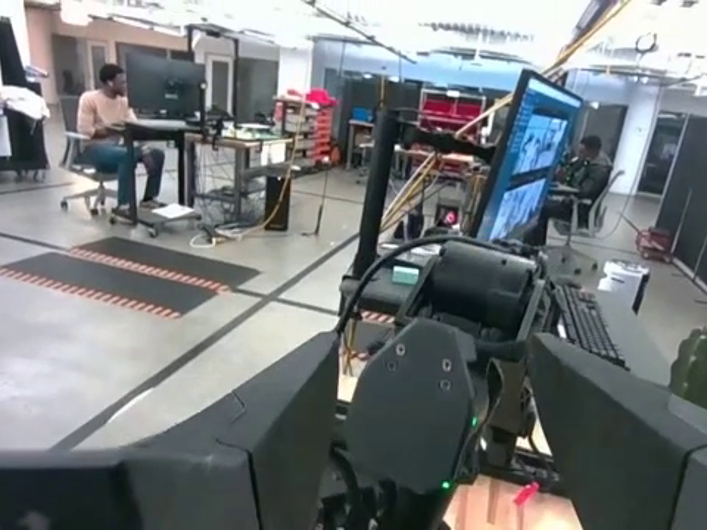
| more distant: the surface at (551, 167) or the surface at (566, 27) | The surface at (566, 27). |
| the surface at (265, 261) range from camera | 13 ft. |
| viewer distance to the surface at (472, 271) | 1 ft. |
| spatial distance the surface at (472, 271) to the surface at (265, 261) | 12 ft. |
